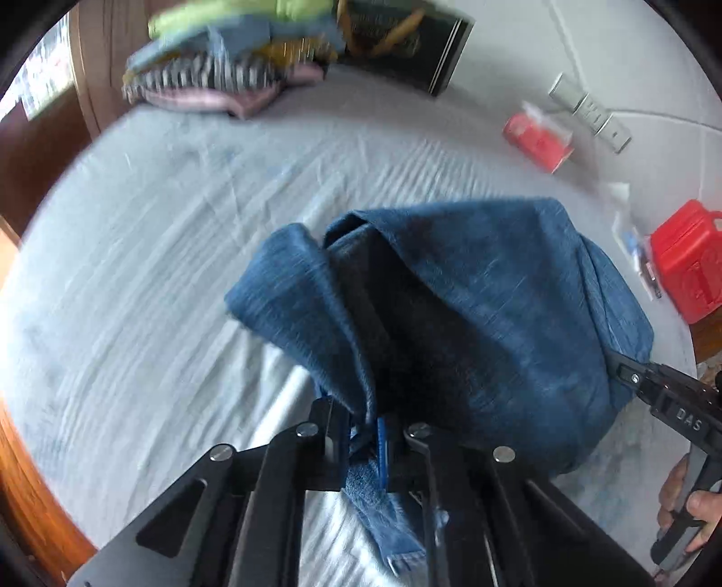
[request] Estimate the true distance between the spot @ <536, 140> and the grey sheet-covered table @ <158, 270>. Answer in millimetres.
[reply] approx 546 millimeters
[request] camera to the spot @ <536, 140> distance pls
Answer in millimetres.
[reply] Estimated at 340 millimeters.
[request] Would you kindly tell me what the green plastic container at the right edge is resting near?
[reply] The container at the right edge is actually red, and it sits near the edge of the covered surface.
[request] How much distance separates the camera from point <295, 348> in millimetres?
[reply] Its depth is about 101 millimeters.
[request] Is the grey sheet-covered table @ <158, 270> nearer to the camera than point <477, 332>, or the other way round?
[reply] Pretty sure it's point <477, 332>.
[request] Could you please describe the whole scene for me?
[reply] A black gripper is working over a wide surface covered with a pale grey sheet, and another handheld gripper reaches in from the right. A pile of folded cloths and a dark box sit at the back, while a few red items lie along the right side near a pale wall.
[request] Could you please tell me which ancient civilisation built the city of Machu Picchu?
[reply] Machu Picchu was built by the Inca civilisation in the 15th century.
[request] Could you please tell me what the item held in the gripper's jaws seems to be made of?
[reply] Blue fabric, possibly denim
